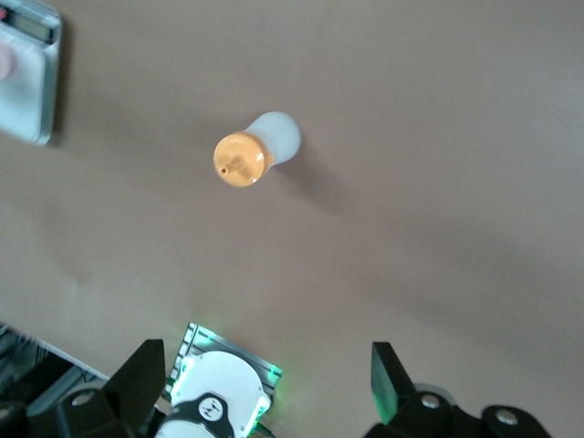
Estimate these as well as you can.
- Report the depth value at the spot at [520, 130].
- about 42.0 cm
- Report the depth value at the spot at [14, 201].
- about 65.4 cm
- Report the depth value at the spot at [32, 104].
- about 52.8 cm
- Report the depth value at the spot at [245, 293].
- about 60.2 cm
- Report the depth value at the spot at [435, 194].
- about 47.0 cm
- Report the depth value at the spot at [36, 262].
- about 69.5 cm
